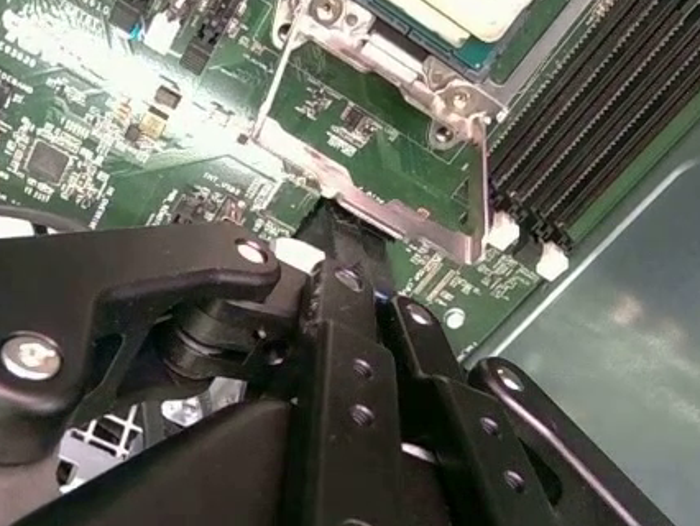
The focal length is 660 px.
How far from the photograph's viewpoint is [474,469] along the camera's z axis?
0.09 m

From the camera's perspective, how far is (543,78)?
19.4cm

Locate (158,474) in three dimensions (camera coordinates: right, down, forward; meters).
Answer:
(-0.020, 0.022, 0.066)

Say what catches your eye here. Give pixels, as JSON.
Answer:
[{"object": "thin wire lever", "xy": [283, 66]}, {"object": "cpu cover", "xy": [324, 171]}]

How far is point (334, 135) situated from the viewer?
20.1 centimetres

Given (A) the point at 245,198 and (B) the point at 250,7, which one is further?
(A) the point at 245,198

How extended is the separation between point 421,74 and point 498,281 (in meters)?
0.08

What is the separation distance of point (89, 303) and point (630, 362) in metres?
0.15

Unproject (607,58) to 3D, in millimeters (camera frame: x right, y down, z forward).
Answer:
(73, -58, 192)

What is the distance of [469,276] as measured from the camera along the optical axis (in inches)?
9.06

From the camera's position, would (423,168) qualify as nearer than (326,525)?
No

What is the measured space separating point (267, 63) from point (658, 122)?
0.385 feet

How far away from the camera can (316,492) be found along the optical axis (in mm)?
67

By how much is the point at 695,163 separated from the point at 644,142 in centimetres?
1.6

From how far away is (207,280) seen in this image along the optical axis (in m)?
0.10

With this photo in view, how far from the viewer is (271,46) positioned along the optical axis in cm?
18.6

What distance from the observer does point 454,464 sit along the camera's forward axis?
89 millimetres

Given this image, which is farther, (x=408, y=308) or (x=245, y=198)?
(x=245, y=198)
